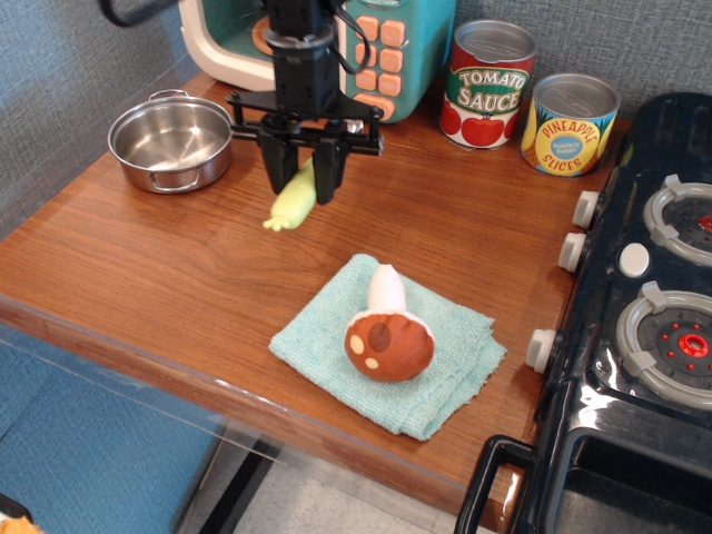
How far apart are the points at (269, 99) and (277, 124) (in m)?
0.016
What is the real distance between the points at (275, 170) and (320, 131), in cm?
4.1
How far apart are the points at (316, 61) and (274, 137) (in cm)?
5.9
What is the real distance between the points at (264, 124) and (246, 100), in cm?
1.8
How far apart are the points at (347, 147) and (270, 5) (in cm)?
9.7
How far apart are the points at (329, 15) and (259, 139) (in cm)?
9.7
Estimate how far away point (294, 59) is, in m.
0.394
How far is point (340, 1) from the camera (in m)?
0.390
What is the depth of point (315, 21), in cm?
37.9
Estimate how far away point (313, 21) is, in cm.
37.7
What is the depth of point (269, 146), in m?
0.432
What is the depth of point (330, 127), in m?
0.422
